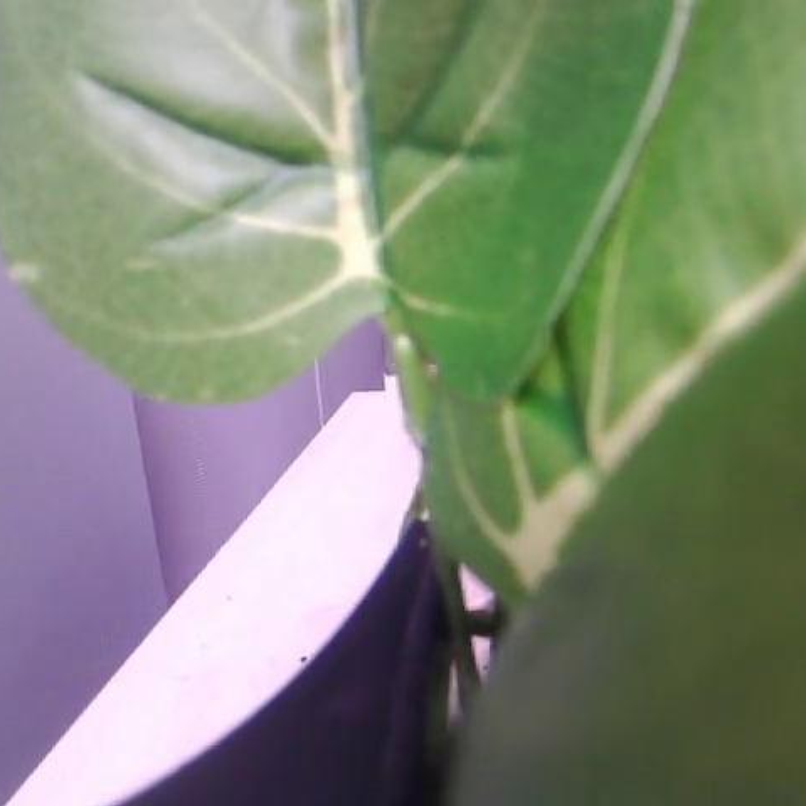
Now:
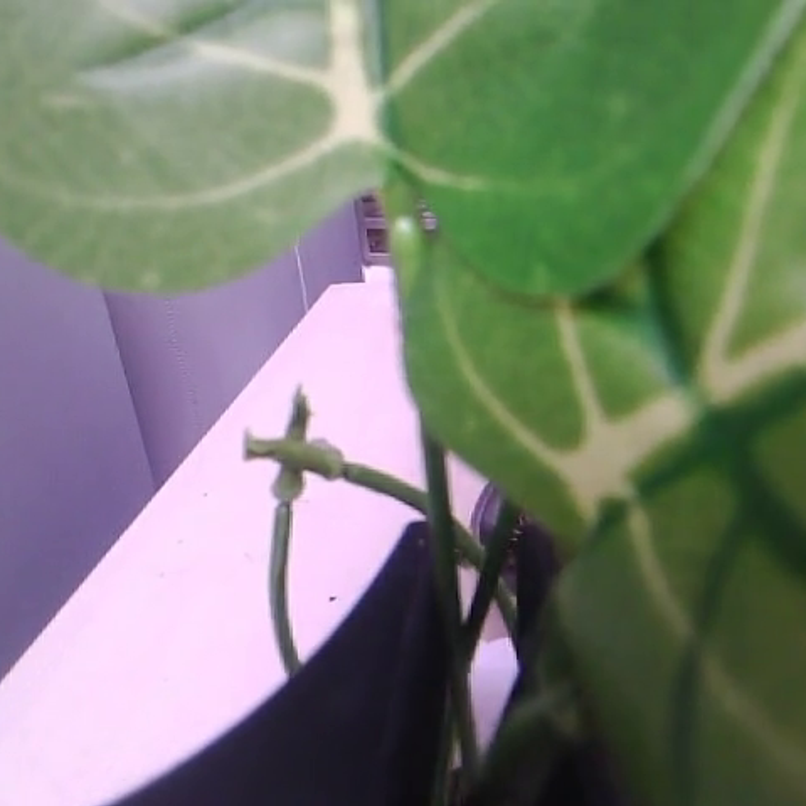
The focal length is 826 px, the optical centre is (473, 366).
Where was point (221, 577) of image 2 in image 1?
[242, 683]
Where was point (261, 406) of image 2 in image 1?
[284, 512]
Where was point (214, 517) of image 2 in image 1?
[236, 622]
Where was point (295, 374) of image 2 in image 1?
[317, 481]
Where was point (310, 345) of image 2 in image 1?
[332, 453]
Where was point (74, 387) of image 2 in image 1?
[97, 495]
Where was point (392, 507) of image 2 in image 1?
hidden
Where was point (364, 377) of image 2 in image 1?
[384, 484]
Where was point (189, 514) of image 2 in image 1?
[211, 619]
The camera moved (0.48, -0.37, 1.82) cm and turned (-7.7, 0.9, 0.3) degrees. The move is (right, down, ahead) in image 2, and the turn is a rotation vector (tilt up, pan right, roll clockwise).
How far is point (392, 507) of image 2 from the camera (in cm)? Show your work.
In image 1: hidden, so can't triangulate
Depth by eye: about 46.4 cm
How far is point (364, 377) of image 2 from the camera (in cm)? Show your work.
In image 1: (384, 484)
Lens distortion: small
With the camera's turn undone = (384, 484) rotated by (7.7, -0.9, -0.3) degrees = (372, 373)
Shift in x = 372 - 364 = 8 px, too small to triangulate
Depth by eye: about 63.0 cm
